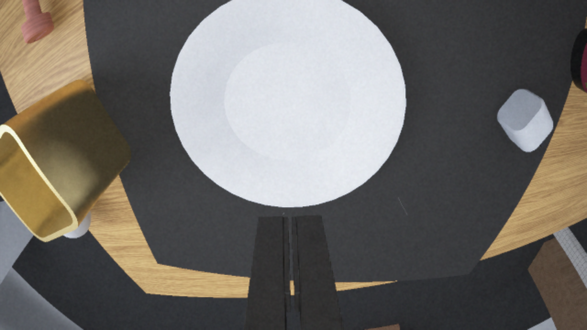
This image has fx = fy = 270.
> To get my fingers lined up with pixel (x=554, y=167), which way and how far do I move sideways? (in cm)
right: 31.1
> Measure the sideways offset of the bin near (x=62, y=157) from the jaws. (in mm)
left: 160
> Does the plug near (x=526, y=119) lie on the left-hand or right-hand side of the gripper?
right
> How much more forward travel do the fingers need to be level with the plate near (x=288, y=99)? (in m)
0.113
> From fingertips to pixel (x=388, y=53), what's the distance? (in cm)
12.0
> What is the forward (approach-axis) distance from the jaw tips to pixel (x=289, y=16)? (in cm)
10.7
